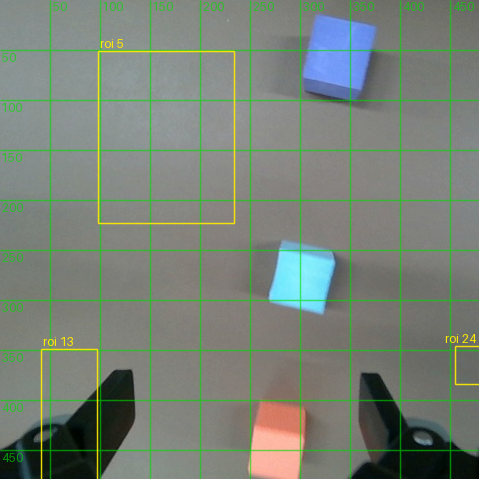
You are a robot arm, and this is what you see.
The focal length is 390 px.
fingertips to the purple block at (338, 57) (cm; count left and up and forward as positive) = -7, 21, 24
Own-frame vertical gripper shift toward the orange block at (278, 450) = down
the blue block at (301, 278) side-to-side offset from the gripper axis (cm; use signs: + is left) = -4
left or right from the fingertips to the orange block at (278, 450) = right
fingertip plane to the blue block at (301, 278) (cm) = 26
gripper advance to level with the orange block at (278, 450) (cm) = 27
